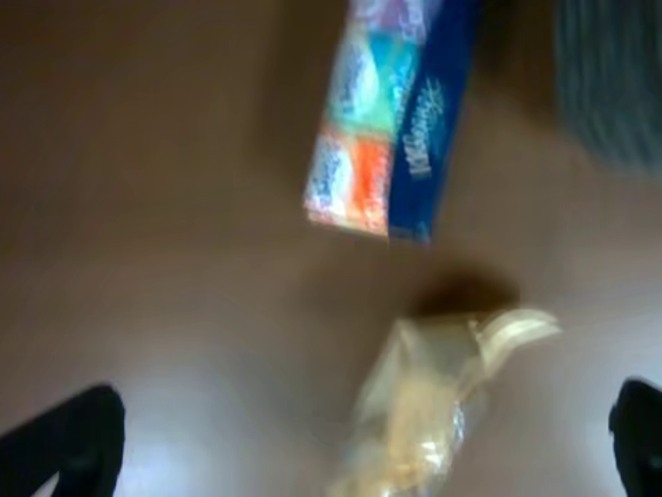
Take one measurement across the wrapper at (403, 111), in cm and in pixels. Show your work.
Real size ≈ 7.1 cm
Edge pixels: (329, 95), (454, 123)
Size in pixels = √((454 − 329)² + (123 − 95)²) = 128 px
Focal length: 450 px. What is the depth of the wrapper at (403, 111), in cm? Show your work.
Distance = focal length × real size ÷ size in pixels = 450 × 7.1 ÷ 128 = 25.0 cm
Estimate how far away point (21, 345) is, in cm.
33.1
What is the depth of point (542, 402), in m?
0.33
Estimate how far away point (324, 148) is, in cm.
25.0
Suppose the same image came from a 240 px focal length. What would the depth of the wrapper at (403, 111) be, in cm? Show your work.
Distance = focal length × real size ÷ size in pixels = 240 × 7.1 ÷ 128 = 13.3 cm
